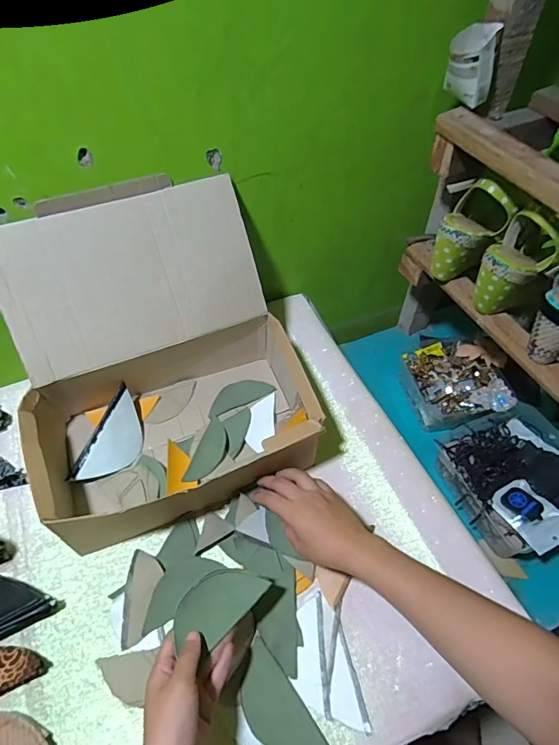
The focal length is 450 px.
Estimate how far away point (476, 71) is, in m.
0.535
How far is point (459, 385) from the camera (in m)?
0.762
